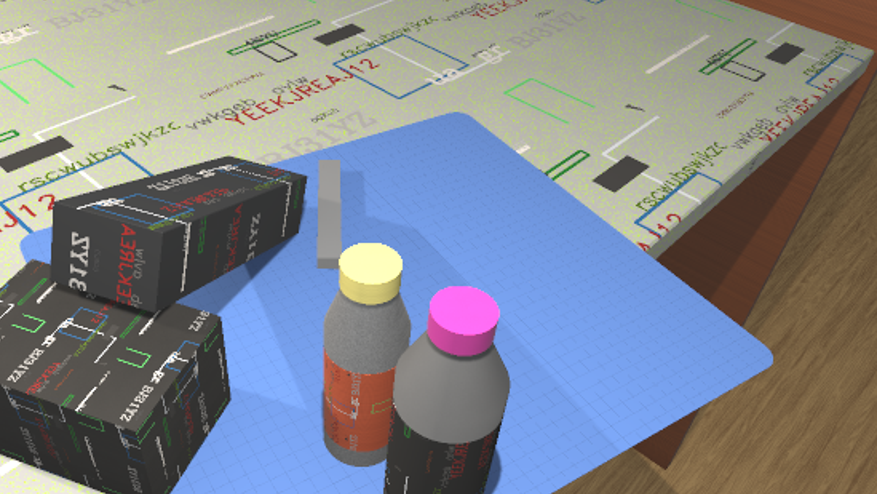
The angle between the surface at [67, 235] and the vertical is 24 deg.
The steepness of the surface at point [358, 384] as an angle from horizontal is 90 deg.
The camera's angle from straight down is 51 deg.
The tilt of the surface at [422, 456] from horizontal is 90 deg.
